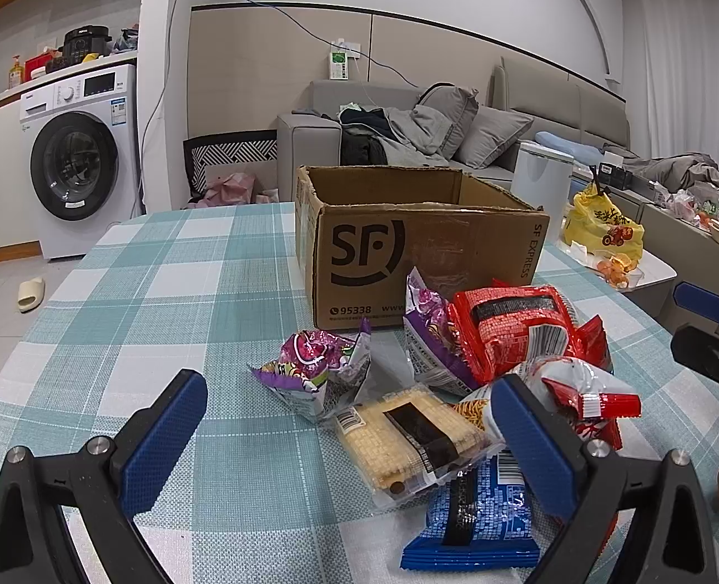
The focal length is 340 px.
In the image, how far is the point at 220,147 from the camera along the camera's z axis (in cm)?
165.7

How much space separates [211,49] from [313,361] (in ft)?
6.382

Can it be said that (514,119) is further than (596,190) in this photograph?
Yes

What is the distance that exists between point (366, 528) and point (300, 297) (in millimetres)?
216

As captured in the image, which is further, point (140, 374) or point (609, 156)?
point (609, 156)

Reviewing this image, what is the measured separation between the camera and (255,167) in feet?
5.808

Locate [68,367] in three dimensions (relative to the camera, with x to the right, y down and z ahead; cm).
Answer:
(-23.1, 6.5, 19.4)

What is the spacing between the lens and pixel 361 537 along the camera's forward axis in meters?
0.136

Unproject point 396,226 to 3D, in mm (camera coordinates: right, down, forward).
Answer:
(25, -45, 230)

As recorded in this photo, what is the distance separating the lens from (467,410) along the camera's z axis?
6.79 inches

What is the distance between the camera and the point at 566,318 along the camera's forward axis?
0.189 meters

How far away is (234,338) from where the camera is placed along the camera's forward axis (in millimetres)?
258

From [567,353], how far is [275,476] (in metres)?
0.177

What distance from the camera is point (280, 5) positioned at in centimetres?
134.3

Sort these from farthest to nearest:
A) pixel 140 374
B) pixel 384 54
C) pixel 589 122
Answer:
pixel 589 122 → pixel 384 54 → pixel 140 374

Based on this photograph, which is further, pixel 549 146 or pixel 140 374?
pixel 549 146

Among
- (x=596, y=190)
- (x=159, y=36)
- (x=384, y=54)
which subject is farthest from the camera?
(x=384, y=54)

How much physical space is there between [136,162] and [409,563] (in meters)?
1.543

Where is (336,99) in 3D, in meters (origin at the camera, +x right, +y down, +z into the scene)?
(-0.116, -1.025, 1.611)

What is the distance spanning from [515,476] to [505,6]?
2720 millimetres

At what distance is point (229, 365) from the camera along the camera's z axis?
0.763ft

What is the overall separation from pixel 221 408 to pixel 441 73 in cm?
221.3

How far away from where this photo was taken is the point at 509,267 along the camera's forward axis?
0.279 meters
